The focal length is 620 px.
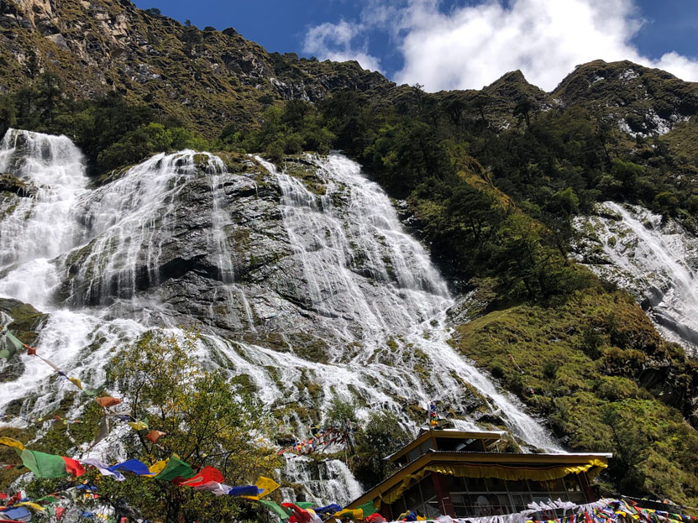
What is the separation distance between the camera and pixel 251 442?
1632 centimetres

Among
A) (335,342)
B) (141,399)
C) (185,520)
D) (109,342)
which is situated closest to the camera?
(185,520)

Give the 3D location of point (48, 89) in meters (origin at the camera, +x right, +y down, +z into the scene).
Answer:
(-30.91, -17.62, 64.08)

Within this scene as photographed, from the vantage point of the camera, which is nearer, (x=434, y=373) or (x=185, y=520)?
(x=185, y=520)

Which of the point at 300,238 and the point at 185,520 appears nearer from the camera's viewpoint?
the point at 185,520

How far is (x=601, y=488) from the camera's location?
75.6ft

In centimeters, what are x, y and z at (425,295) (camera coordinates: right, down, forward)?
(510, 228, 4150)

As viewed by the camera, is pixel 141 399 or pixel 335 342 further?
pixel 335 342

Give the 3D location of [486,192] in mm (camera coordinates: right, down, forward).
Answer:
(10573, -5244, 48392)

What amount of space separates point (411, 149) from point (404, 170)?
1.82 metres

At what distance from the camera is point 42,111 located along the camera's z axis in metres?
63.6

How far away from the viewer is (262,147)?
5703cm

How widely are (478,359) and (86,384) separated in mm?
19608

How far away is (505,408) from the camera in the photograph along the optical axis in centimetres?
2888

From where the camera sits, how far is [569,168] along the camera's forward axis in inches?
2402

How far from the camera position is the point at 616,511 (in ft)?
50.3

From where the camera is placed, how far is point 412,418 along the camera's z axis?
2628 centimetres

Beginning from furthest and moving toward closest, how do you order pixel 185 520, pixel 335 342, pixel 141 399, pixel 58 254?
pixel 58 254
pixel 335 342
pixel 141 399
pixel 185 520

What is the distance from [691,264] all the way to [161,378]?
1895 inches

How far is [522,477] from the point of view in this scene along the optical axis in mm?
18340

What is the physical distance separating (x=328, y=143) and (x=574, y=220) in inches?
891

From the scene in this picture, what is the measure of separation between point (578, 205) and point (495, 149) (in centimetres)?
1042

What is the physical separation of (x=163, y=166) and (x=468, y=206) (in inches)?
931
